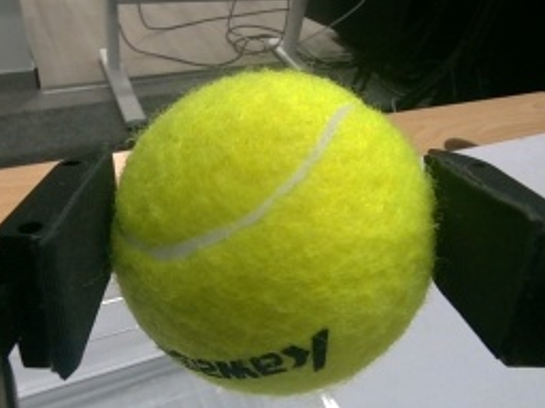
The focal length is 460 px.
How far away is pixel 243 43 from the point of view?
7.061 ft

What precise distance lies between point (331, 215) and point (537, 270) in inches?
1.41

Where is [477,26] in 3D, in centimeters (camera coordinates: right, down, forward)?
(62.7, -54.4, 148.2)

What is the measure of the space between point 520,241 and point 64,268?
79mm

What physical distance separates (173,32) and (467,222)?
2.219 metres

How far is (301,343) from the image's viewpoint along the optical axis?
0.084 metres

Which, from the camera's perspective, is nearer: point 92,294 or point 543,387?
point 92,294

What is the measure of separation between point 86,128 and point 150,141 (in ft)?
5.099

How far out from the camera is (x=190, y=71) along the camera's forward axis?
188.2cm

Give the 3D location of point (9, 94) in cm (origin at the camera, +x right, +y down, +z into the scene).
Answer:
(-92.2, -38.5, 156.3)

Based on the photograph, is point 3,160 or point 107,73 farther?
point 107,73

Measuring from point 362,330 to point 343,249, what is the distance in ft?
0.056

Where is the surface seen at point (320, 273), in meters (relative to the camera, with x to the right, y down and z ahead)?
(0.008, 0.012, 0.081)

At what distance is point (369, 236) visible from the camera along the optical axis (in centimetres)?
8.4

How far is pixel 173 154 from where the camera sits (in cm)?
8.8

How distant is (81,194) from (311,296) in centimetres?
4.7

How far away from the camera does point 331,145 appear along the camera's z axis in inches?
3.35

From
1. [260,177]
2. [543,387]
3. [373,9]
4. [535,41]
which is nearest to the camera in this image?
[260,177]

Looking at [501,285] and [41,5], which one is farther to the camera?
[41,5]

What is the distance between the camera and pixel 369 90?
2.056 m

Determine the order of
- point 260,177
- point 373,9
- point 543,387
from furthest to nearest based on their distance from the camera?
1. point 373,9
2. point 543,387
3. point 260,177

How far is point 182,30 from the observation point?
2.140m

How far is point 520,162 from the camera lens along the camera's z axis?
0.489m
